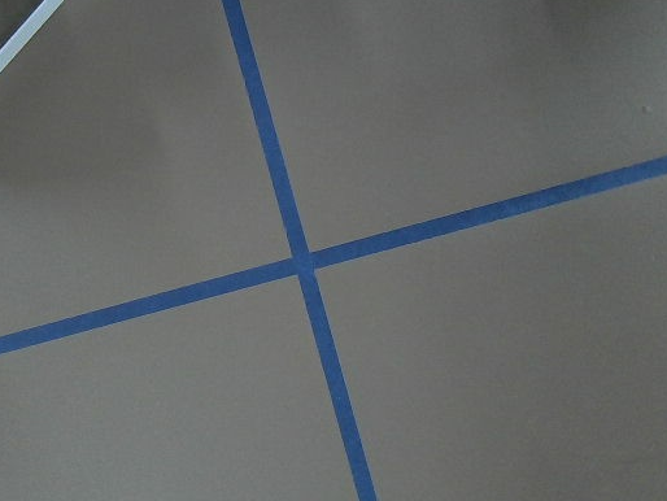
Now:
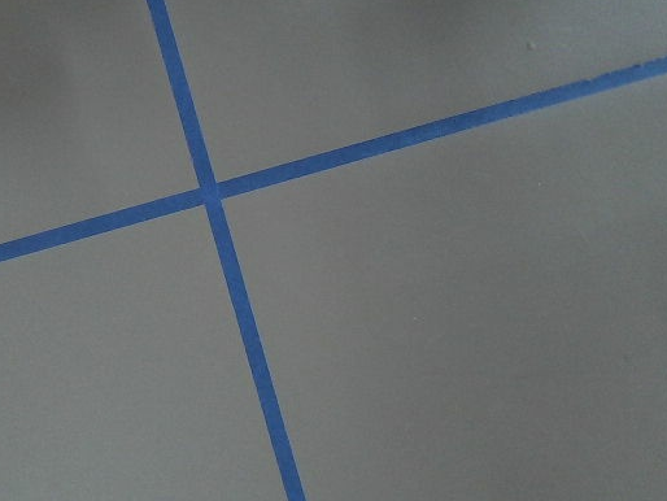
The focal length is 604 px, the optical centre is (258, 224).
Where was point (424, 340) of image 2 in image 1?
[525, 419]
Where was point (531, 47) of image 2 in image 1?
[646, 111]
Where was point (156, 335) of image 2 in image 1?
[248, 404]
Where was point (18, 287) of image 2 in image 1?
[115, 353]
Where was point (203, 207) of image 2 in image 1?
[295, 277]
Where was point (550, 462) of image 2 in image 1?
out of view
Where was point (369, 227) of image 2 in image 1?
[467, 300]
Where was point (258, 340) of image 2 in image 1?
[351, 413]
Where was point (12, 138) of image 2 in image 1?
[109, 206]
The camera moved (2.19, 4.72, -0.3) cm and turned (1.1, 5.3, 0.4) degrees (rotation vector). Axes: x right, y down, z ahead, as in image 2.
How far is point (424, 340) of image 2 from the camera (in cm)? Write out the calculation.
Same point in image 1: (525, 419)
Lens distortion: small
Without the rotation = (525, 419) rotated by (-1.1, -5.3, -0.4) degrees = (463, 423)
Disparity in y = 423 - 340 = 83 px
Pixels from centre = 423 - 224 = 199 px
Depth = (focal length · move down - pixels from centre · move ahead) / disparity = (604 · 4.72 - 199 · (-0.3)) / 83 = (2850.88 - (-59.7)) / 83 = 2910.58 / 83 = 35.1 cm
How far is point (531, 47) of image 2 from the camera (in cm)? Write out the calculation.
Same point in image 1: (646, 111)
Lens distortion: small
Without the rotation = (646, 111) rotated by (-1.1, -5.3, -0.4) degrees = (569, 126)
Disparity in y = 126 - 47 = 79 px
Pixels from centre = 126 - 224 = -98 px
Depth = (focal length · move down - pixels from centre · move ahead) / disparity = (604 · 4.72 - (-98) · (-0.3)) / 79 = (2850.88 - 29.4) / 79 = 2821.48 / 79 = 35.7 cm
